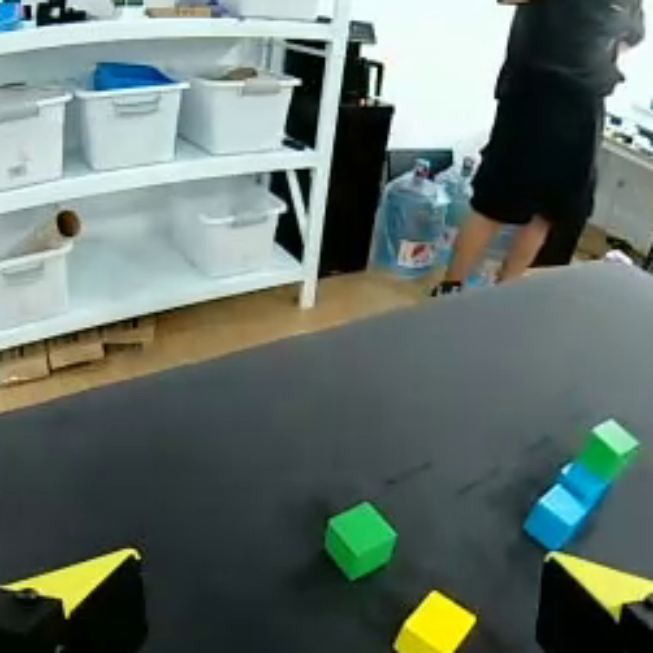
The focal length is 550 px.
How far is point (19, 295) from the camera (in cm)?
130.0
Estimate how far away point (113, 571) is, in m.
0.09
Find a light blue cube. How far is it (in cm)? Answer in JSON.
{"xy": [560, 511], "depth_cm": 33.4}
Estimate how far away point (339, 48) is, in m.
1.41
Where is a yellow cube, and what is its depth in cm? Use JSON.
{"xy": [433, 633], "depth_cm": 25.7}
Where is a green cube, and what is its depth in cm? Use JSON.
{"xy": [357, 537], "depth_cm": 30.4}
